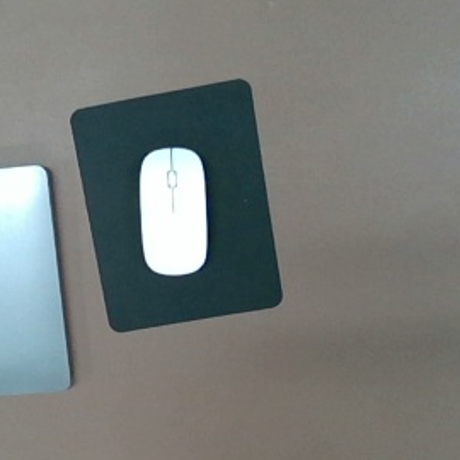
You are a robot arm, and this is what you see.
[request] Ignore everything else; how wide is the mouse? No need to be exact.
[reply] around 6 centimetres
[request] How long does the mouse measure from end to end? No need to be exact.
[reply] around 11 centimetres
